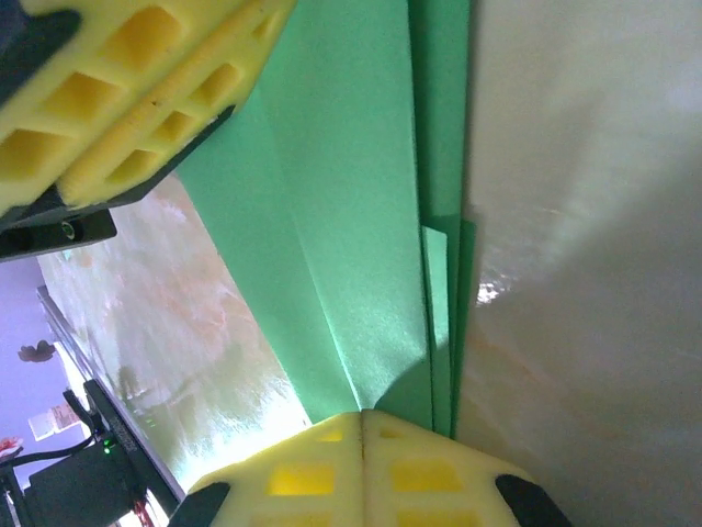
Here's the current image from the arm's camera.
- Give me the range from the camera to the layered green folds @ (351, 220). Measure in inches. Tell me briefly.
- Measured from the camera, the layered green folds @ (351, 220) is 3.2 in away.
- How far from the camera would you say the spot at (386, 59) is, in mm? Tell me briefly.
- Along the camera's viewing axis, the spot at (386, 59) is 64 mm out.
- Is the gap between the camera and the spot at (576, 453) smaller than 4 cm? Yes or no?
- No.
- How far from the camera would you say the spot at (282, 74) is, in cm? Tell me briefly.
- From where the picture was taken, the spot at (282, 74) is about 8.0 cm away.
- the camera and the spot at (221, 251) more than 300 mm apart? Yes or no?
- No.
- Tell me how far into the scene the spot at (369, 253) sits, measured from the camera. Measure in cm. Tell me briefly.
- Measured from the camera, the spot at (369, 253) is 8.0 cm away.
